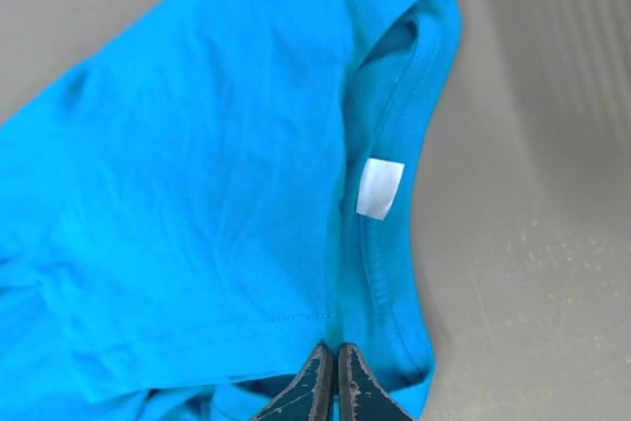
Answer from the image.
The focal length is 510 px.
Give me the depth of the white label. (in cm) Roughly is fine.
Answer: About 22 cm.
